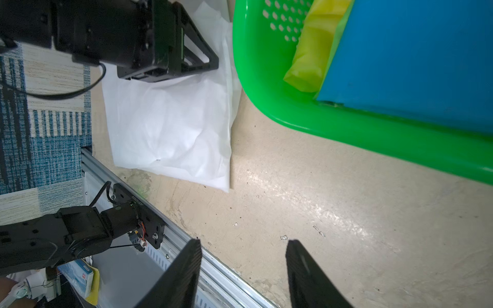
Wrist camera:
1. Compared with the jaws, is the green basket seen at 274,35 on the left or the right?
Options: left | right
right
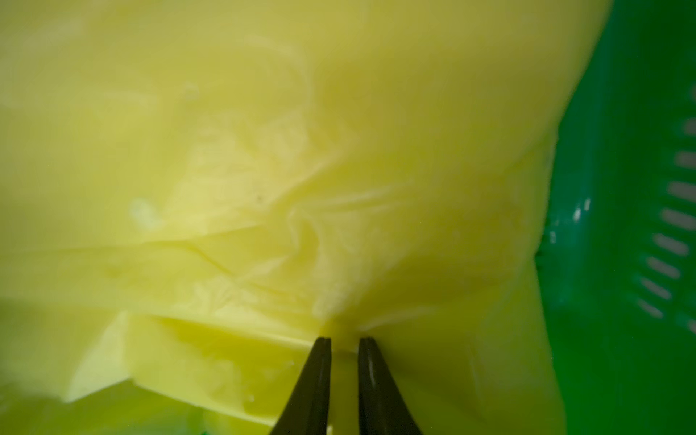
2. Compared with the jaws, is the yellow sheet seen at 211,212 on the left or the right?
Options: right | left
left
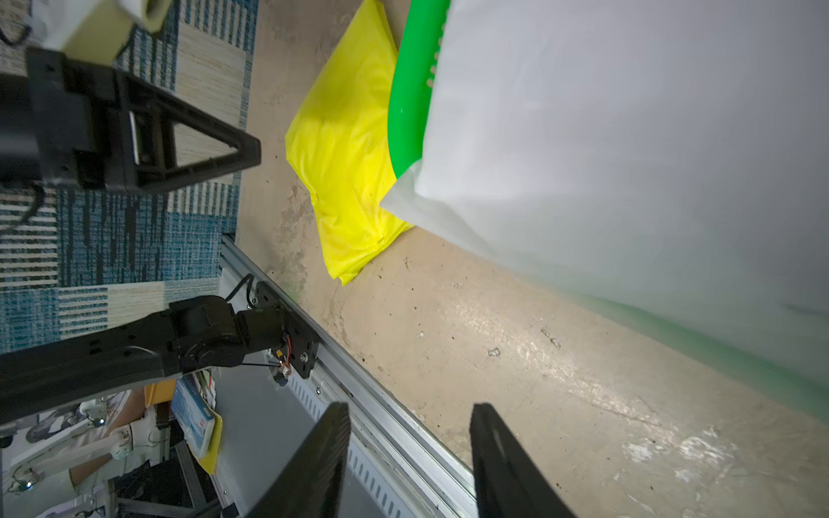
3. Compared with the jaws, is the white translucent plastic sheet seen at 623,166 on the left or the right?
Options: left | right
right
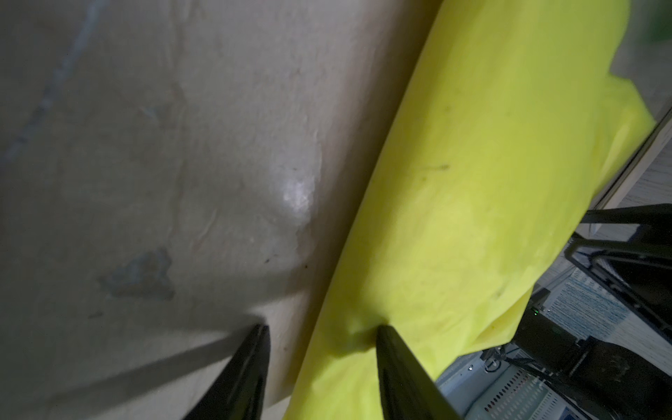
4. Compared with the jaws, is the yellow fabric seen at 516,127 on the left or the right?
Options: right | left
right
